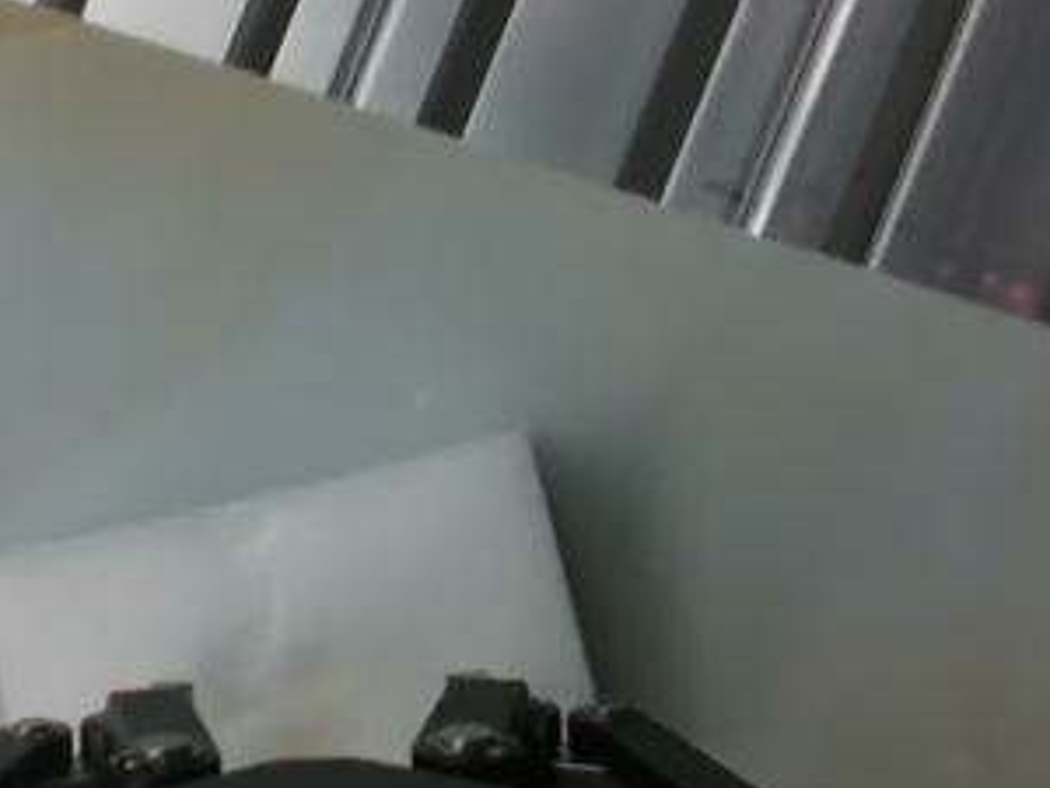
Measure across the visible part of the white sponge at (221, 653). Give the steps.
Actual span ~ 10.1 cm
Endpoints: (5, 706), (563, 572)
Apparent span = sqrt((563 - 5)**2 + (706 - 572)**2) = 574 px
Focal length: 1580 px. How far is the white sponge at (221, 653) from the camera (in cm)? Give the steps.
Depth = focal length * actual span / apparent span = 1580 * 10.1 / 574 = 27.8 cm
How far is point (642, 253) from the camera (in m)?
0.301
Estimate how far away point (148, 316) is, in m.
0.308
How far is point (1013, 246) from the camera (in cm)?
29.6
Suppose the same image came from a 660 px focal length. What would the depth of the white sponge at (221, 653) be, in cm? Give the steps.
Depth = focal length * actual span / apparent span = 660 * 10.1 / 574 = 11.6 cm
